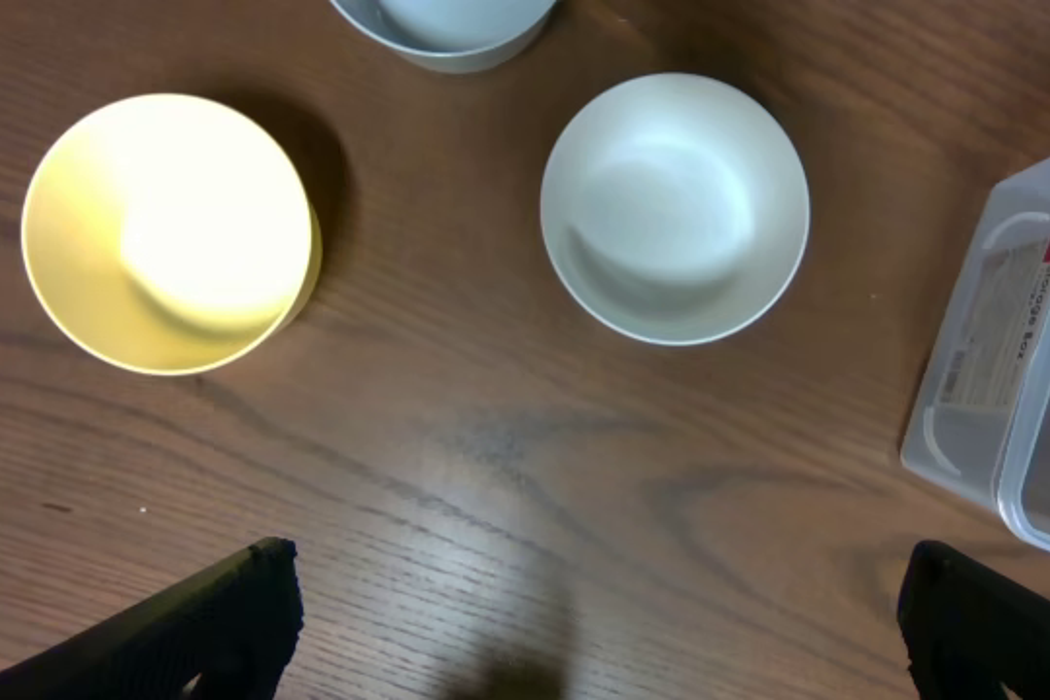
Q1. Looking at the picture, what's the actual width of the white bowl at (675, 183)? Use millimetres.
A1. For the white bowl at (675, 183), the width is 121 mm.

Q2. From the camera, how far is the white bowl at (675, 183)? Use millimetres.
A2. The distance between the lens and the white bowl at (675, 183) is 321 mm.

